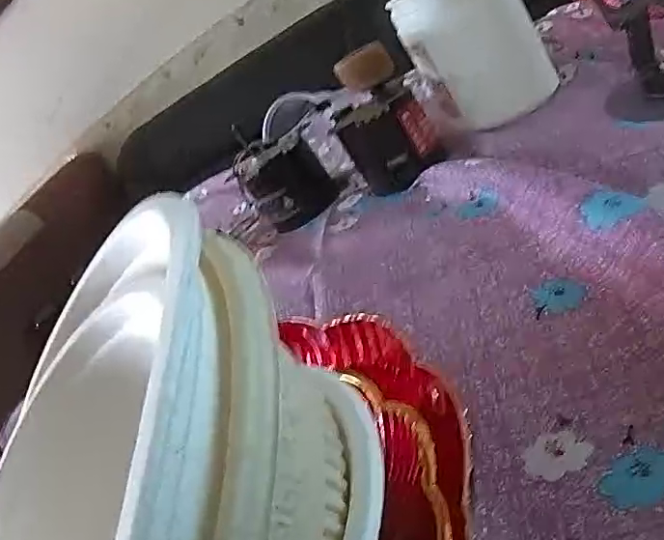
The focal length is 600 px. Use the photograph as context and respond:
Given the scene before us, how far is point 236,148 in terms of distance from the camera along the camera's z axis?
164.8cm

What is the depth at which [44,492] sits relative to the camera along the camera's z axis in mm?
171

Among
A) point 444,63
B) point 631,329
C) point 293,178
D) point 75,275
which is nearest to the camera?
point 631,329

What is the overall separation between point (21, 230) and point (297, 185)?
1.45m

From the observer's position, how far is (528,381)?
7.43 inches

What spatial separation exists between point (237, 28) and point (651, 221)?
68.18 inches

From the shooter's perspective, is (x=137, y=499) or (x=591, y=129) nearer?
(x=137, y=499)

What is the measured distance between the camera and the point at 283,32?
1.59 metres

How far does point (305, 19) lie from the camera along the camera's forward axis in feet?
5.09

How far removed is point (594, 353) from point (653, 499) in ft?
0.20

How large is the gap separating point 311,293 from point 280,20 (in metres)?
1.55

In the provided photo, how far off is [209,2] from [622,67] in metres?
1.59

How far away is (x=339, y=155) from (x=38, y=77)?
6.160 ft

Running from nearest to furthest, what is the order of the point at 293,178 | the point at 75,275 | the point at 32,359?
1. the point at 293,178
2. the point at 32,359
3. the point at 75,275

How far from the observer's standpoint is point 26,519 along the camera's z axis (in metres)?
0.17

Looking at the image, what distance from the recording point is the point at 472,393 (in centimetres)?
20.0

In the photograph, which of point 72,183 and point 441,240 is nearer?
point 441,240

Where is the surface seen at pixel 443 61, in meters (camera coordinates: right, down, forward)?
(0.067, -0.140, 0.372)

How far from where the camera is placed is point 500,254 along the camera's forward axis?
25.8 cm

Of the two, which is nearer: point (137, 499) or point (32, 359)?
point (137, 499)

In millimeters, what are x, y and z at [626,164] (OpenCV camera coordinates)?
(139, -57, 261)

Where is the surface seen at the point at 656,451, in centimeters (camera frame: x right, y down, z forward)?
(8.8, 4.7, 13.9)

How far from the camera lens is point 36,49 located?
181.5 cm
